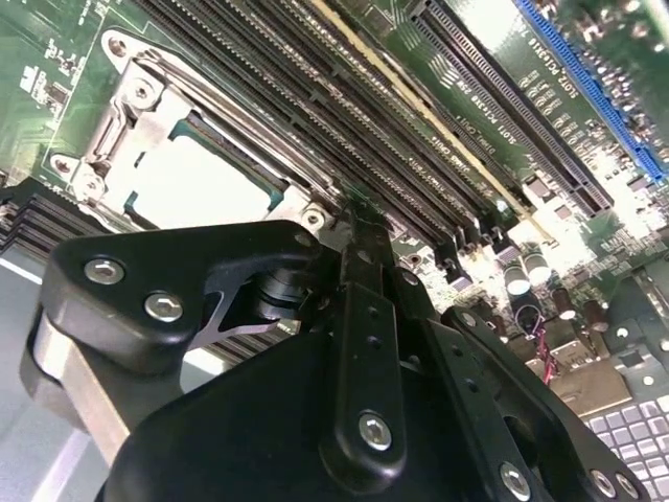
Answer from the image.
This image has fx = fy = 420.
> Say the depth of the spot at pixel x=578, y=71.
0.111 meters.
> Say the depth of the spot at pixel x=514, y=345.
0.188 meters.
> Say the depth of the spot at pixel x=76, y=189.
0.156 meters.
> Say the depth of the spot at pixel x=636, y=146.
0.120 meters.
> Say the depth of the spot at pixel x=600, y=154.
0.132 meters.
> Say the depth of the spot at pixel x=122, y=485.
0.049 meters.
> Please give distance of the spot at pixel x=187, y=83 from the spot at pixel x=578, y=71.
0.113 meters.
